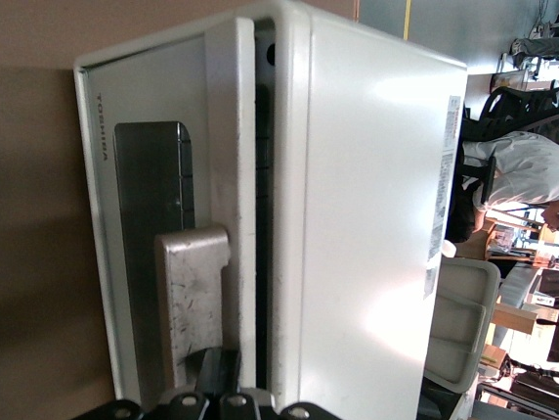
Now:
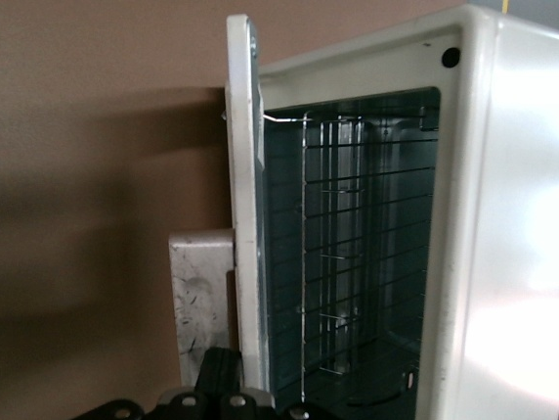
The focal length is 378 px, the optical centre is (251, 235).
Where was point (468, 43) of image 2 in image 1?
[280, 40]
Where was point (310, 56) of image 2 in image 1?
[150, 39]
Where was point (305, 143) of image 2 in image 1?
[178, 132]
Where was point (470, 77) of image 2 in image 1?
[285, 78]
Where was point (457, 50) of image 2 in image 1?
[274, 47]
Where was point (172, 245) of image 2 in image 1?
moved
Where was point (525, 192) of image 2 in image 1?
[362, 192]
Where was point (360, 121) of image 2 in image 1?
hidden
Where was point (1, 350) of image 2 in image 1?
out of view
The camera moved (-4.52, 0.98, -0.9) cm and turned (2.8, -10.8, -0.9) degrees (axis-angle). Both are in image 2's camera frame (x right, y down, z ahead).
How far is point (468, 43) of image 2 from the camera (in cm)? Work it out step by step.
Match in image 1: (280, 40)
Lens distortion: small
With the camera's turn undone = (280, 40) rotated by (-2.8, 10.8, 0.9) degrees = (355, 58)
Disparity in x = 355 - 468 = -113 px
Pixels from centre = 355 - 251 = 104 px
Depth = (focal length * move right - pixels from centre * move ahead) / disparity = (378 * (-4.52) - 104 * (-0.9)) / (-113) = (-1708.56 - (-93.6)) / (-113) = -1614.96 / (-113) = 14.3 cm
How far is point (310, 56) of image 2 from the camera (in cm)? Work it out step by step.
Match in image 1: (150, 39)
Lens distortion: small
With the camera's turn undone = (150, 39) rotated by (-2.8, 10.8, 0.9) degrees = (228, 66)
Disparity in x = 228 - 310 = -82 px
Pixels from centre = 228 - 251 = -23 px
Depth = (focal length * move right - pixels from centre * move ahead) / disparity = (378 * (-4.52) - (-23) * (-0.9)) / (-82) = (-1708.56 - 20.7) / (-82) = -1729.26 / (-82) = 21.1 cm
